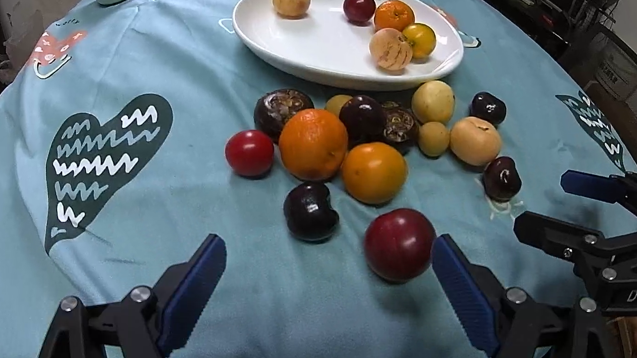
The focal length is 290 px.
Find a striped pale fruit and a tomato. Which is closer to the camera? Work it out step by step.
Striped pale fruit: at (390, 51), depth ≈ 24.1 cm
Tomato: at (249, 153), depth ≈ 17.1 cm
Comparison: 17.1 < 24.1
Closer: tomato
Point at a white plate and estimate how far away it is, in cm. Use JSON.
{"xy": [323, 50], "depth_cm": 27.5}
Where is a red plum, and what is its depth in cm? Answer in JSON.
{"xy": [400, 244], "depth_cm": 13.2}
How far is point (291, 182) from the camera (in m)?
0.184
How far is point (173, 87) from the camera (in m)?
0.231
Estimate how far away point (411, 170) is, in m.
0.201
